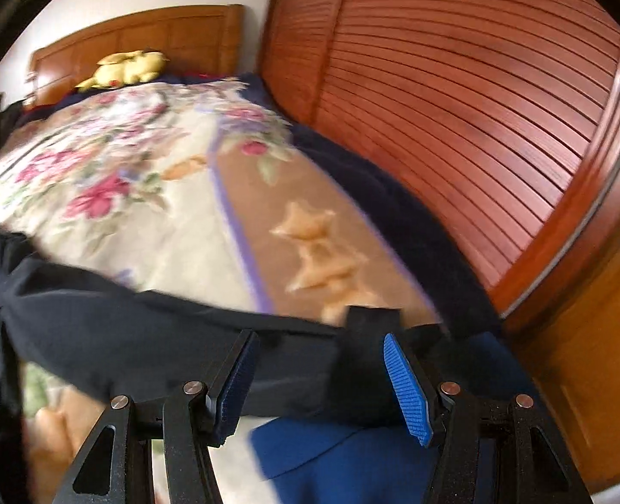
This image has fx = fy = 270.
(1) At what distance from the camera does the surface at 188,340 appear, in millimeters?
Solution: It's 204 millimeters away.
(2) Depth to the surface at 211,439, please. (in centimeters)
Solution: Maybe 6.0 centimeters.
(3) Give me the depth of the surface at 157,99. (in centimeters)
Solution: Depth: 82.7 centimeters.
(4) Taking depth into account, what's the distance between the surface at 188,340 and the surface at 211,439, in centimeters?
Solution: I'd say 16.4 centimeters.
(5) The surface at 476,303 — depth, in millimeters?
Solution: I'd say 268 millimeters.
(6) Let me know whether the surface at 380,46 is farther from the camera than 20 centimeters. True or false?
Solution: true
